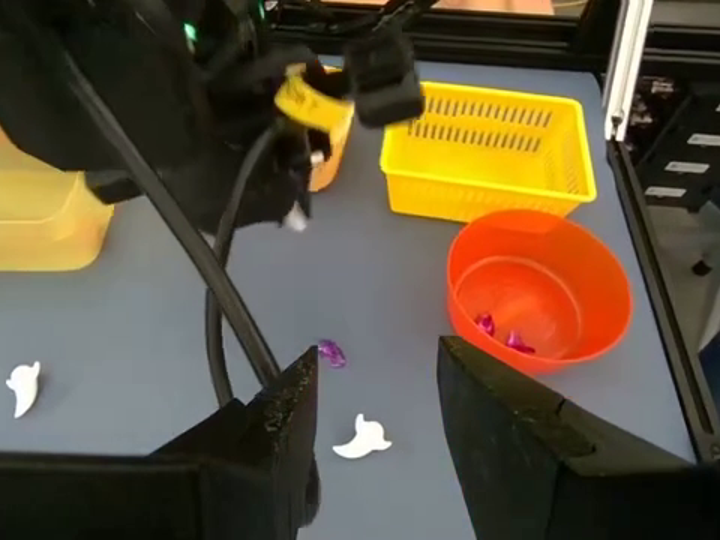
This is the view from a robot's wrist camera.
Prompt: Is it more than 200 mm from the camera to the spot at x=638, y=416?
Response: yes

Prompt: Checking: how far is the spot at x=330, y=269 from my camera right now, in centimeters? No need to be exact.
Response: 37 cm

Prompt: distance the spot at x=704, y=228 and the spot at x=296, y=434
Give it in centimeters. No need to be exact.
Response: 150 cm

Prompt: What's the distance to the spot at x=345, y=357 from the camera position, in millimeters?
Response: 330 mm

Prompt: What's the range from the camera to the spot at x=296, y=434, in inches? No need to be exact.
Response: 3 in

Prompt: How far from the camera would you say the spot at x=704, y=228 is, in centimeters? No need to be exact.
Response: 128 cm

